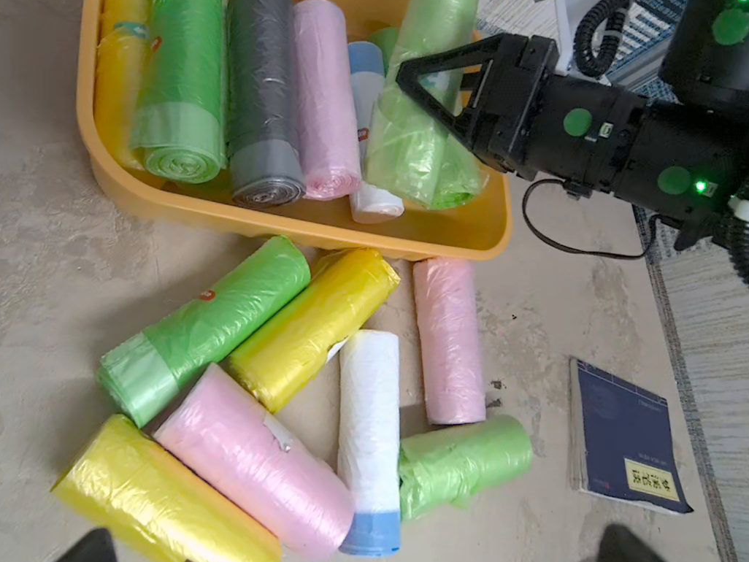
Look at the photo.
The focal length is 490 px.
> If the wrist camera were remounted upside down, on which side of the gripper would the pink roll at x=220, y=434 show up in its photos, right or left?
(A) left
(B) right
(B) right
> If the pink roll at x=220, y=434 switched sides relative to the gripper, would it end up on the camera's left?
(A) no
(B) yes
(A) no
